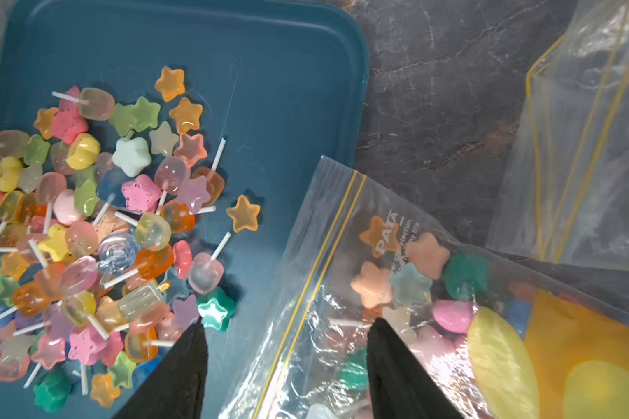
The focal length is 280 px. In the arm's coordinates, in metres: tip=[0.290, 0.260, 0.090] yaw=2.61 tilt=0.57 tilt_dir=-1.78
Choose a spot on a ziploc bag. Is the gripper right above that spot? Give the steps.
Ziploc bag: at (530, 353)
Going straight down, the gripper lands at: (309, 285)
Error right in the picture ≈ 0.108 m
Error up in the picture ≈ -0.020 m
Picture right, in the arm's axes = (cos(yaw), sin(yaw)) = (cos(2.61), sin(2.61)) = (-0.862, 0.507)
Picture up, in the arm's axes = (-sin(yaw), cos(yaw)) = (-0.507, -0.862)
Move = error right × picture right + error up × picture up = 0.108 × (-0.862, 0.507) + (-0.020) × (-0.507, -0.862) = (-0.083, 0.072) m
Goal = tip + move = (0.290, 0.260) + (-0.083, 0.072) = (0.207, 0.332) m
Length of the move = √((-0.083)² + 0.072²) = 0.110 m
Lined up (within 0.02 m)? 0.110 ≥ 0.02, so no
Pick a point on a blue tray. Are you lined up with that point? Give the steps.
Blue tray: at (272, 58)
Going straight down, the gripper lands at: (309, 285)
Error right in the picture ≈ -0.024 m
Error up in the picture ≈ 0.134 m
Picture right, in the arm's axes = (cos(yaw), sin(yaw)) = (cos(2.61), sin(2.61)) = (-0.862, 0.507)
Picture up, in the arm's axes = (-sin(yaw), cos(yaw)) = (-0.507, -0.862)
Move = error right × picture right + error up × picture up = -0.024 × (-0.862, 0.507) + 0.134 × (-0.507, -0.862) = (-0.047, -0.128) m
Goal = tip + move = (0.290, 0.260) + (-0.047, -0.128) = (0.243, 0.132) m
Length of the move = √((-0.047)² + (-0.128)²) = 0.136 m
Lined up (within 0.02 m)? 0.136 ≥ 0.02, so no
